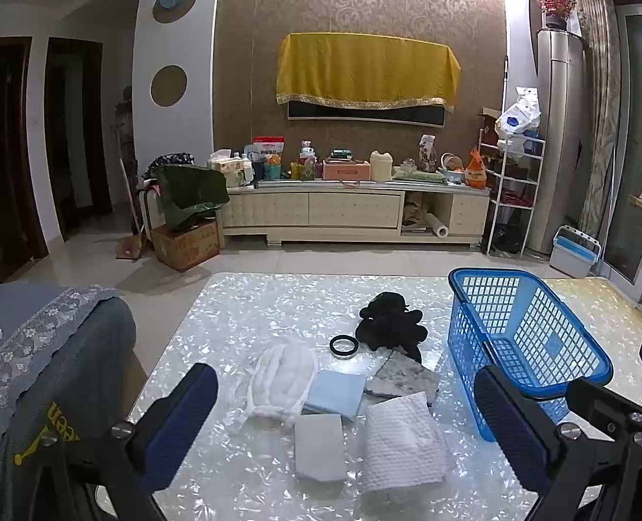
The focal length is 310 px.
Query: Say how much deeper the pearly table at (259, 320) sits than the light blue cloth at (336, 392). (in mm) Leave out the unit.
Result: 156
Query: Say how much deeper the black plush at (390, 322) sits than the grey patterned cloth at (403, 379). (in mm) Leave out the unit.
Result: 76
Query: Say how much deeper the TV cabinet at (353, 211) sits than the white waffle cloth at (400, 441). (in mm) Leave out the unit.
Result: 1472
